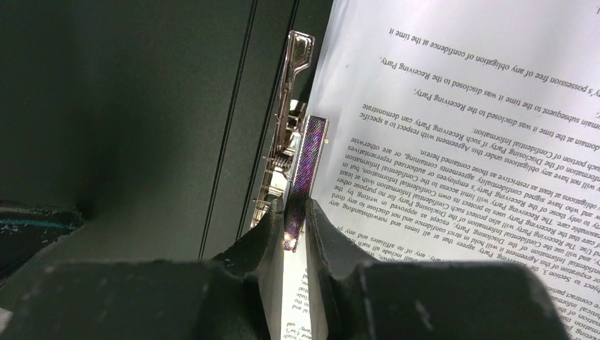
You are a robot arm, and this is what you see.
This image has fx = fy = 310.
Q1. What's the range from the camera to the metal spine clip at [283, 162], in mm?
A1. 158 mm.

Q2. What's the range from the camera to the point at [293, 224], in mm?
A2. 157 mm.

Q3. What's the range from the camera to the point at [594, 159], in mm?
A3. 140 mm.

Q4. What's the range from the camera to the point at [530, 265], in mm?
A4. 156 mm.

Q5. What's the range from the camera to the point at [84, 171], in mm?
A5. 183 mm.

